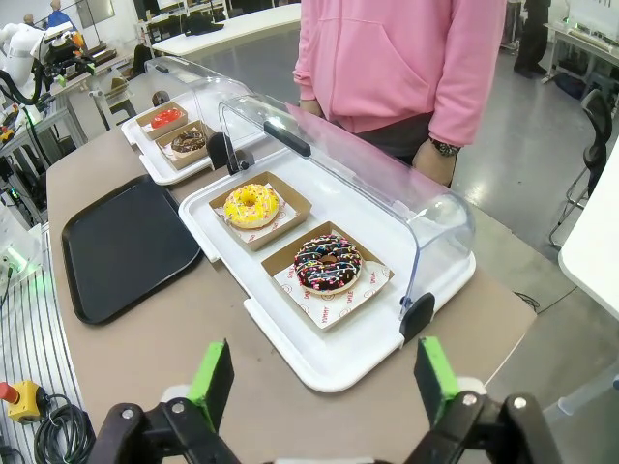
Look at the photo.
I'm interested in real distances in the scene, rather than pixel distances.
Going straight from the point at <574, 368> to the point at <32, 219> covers 323.6cm.
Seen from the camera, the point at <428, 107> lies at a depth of 63.8cm.
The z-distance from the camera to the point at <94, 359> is 44.3cm.
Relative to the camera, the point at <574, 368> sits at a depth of 102.7cm.
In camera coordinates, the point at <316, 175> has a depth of 67.5cm.
